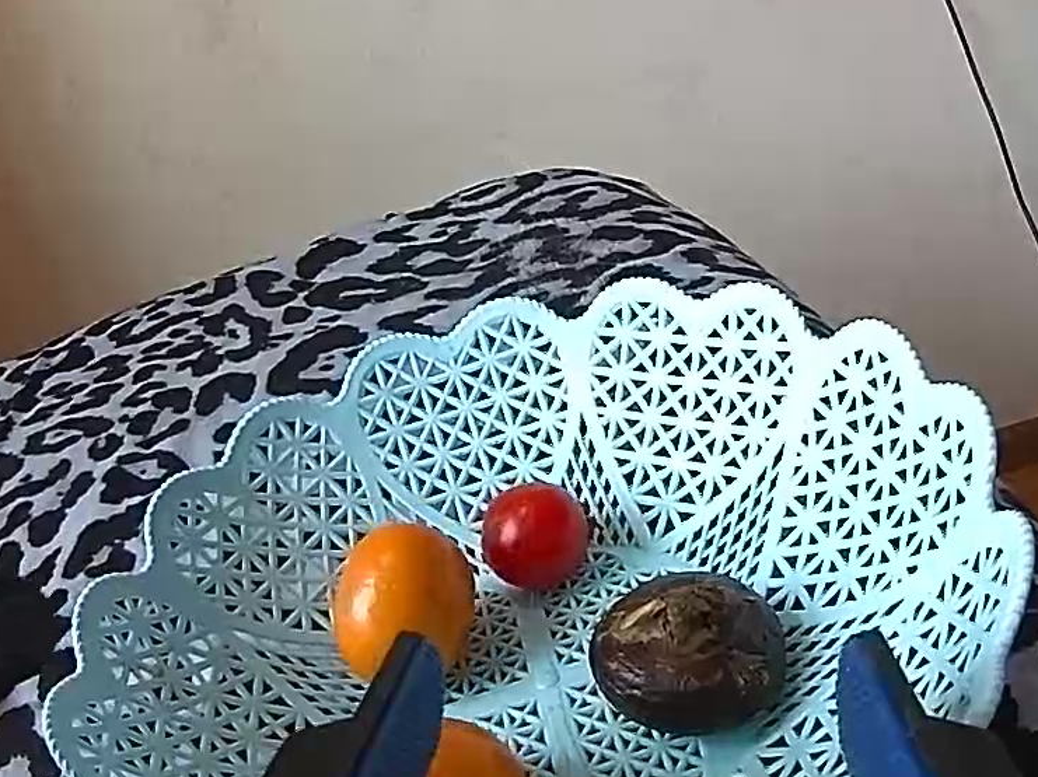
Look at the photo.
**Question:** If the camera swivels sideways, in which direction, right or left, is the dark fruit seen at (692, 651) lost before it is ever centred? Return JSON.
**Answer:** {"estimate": "left"}

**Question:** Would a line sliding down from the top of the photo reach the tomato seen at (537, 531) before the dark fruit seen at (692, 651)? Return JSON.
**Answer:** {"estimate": "yes"}

